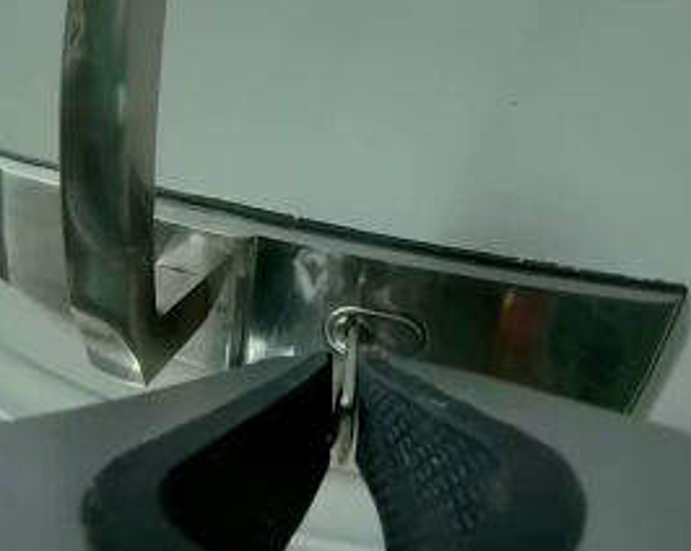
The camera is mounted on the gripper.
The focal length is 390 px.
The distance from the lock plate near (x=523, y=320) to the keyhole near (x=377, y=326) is five centimetres.
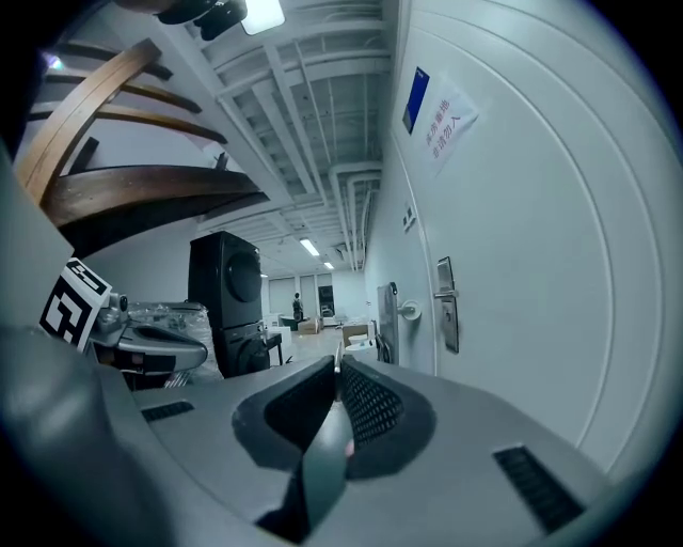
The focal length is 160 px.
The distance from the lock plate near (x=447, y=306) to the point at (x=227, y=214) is two hundred sixty-three centimetres.
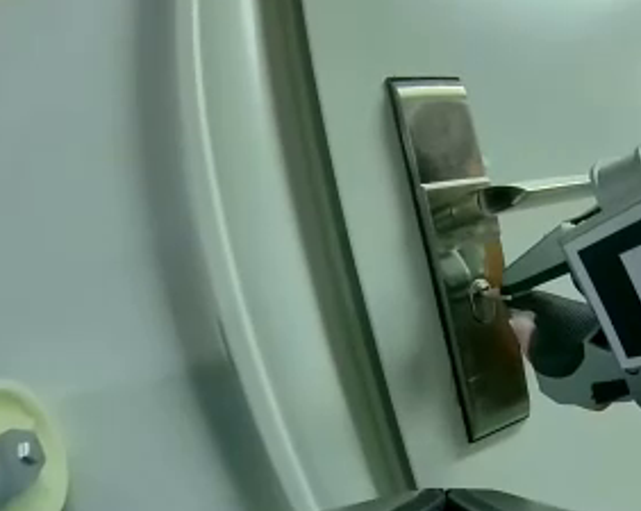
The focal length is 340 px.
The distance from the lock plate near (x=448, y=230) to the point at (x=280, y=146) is fifteen centimetres.
